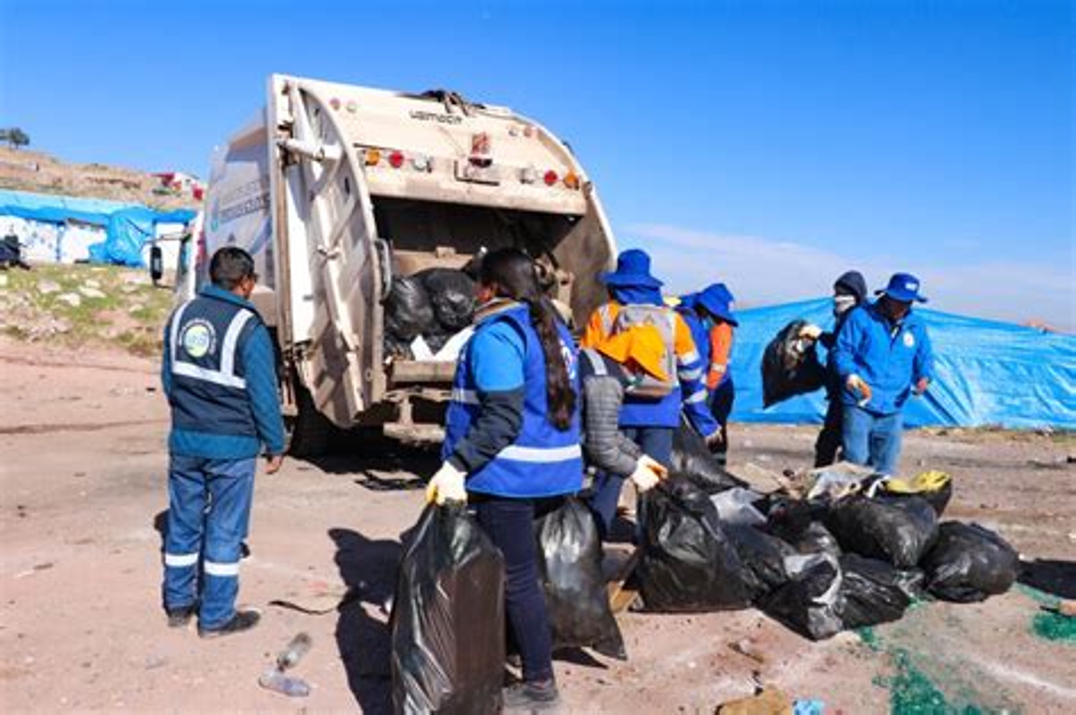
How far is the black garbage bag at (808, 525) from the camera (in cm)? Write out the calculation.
Endpoints: (766, 526), (838, 543)
Real span ≈ 37.1 cm
Span in the image = sqrt((838 - 766)^2 + (543 - 526)^2) = 74 px
Focal length ≈ 950 px
Distance from the camera = focal length * real span / span in the image = 950 * 37.1 / 74 = 476.3 cm
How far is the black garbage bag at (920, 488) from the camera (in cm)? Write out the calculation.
Endpoints: (885, 481), (947, 505)
Real span ≈ 35.9 cm
Span in the image = sqrt((947 - 885)^2 + (505 - 481)^2) = 66 px
Distance from the camera = focal length * real span / span in the image = 950 * 35.9 / 66 = 516.7 cm
